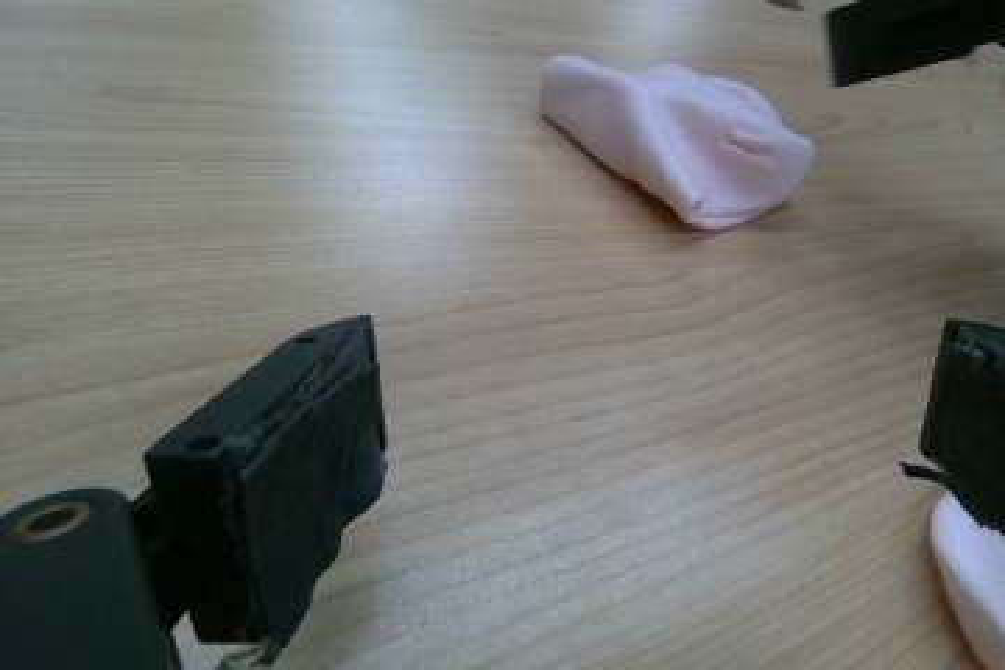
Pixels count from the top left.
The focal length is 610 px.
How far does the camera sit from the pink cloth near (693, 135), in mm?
approximately 204 mm
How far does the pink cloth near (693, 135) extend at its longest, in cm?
approximately 9 cm
